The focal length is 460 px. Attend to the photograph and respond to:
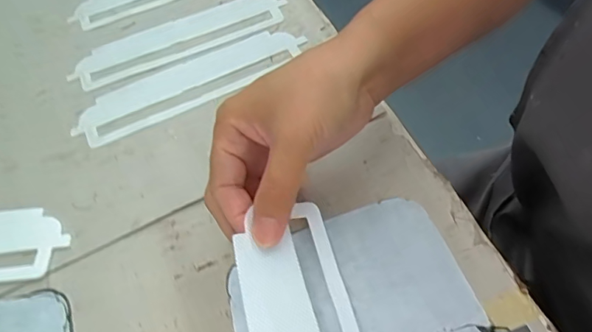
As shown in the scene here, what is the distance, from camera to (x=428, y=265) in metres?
0.27

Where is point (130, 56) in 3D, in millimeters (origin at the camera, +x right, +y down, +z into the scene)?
(-139, -93, 400)

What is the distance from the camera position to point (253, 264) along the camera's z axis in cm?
22.8

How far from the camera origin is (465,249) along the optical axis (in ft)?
0.88

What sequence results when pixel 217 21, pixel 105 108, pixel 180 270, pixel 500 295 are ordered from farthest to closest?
1. pixel 217 21
2. pixel 105 108
3. pixel 180 270
4. pixel 500 295

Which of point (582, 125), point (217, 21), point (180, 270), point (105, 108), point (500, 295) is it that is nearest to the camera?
point (582, 125)

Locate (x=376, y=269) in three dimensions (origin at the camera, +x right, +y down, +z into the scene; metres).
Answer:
(0.048, 0.062, 0.269)

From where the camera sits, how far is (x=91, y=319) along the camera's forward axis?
0.918ft

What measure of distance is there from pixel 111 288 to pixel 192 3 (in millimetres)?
269

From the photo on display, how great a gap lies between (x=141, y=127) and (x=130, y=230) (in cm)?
8.7

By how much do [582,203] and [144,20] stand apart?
1.249ft

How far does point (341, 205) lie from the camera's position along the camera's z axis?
0.976ft

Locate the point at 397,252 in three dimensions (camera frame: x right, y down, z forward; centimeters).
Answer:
(6.2, 5.2, 27.2)

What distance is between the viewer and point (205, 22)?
41.3cm

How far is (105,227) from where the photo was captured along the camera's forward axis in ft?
1.02

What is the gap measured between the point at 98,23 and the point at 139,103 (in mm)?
118

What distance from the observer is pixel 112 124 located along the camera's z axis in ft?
1.18

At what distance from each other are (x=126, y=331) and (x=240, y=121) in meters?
0.14

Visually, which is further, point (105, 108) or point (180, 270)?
point (105, 108)

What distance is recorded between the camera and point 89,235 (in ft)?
1.01

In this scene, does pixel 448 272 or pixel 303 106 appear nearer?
pixel 303 106

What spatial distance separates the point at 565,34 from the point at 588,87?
0.133 feet

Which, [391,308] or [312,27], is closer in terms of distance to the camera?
[391,308]
